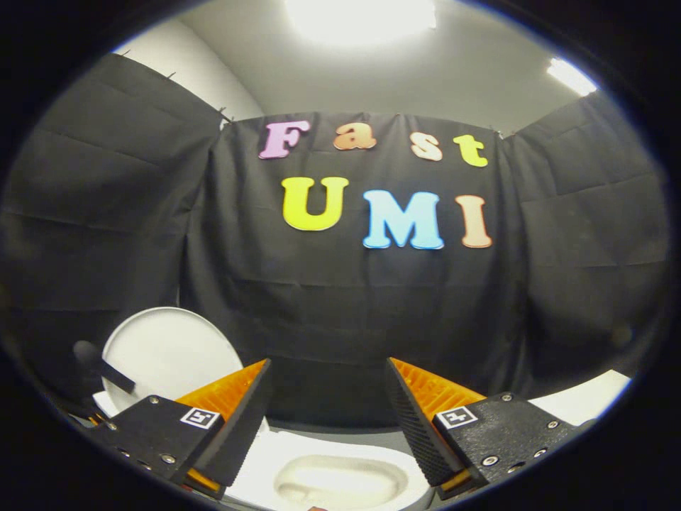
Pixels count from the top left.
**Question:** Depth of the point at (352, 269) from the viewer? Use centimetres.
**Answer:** 102.6 cm

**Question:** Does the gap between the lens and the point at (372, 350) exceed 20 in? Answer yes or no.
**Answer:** yes

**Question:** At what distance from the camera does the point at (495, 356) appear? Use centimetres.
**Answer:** 90.5 cm

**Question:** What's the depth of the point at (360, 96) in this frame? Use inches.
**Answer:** 91.6 in

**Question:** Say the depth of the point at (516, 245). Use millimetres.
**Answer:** 937 mm

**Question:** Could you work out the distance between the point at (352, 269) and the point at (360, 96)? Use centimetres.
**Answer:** 278.0 cm

